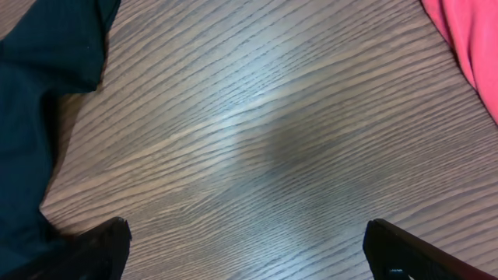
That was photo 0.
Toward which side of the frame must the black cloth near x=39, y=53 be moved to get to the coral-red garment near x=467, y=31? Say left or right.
right
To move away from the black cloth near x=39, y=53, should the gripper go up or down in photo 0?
down
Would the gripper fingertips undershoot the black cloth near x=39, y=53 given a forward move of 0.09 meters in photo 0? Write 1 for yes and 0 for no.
1
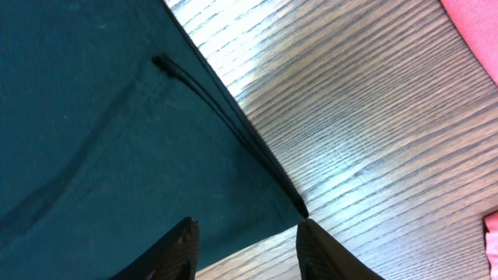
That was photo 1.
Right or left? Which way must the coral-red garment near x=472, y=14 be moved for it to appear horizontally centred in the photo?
left
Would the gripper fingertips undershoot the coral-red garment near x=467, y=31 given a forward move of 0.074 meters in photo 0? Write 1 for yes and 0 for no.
1
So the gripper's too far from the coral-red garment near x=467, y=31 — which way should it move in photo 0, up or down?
up
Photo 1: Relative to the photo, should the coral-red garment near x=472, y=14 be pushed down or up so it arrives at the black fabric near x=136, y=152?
down
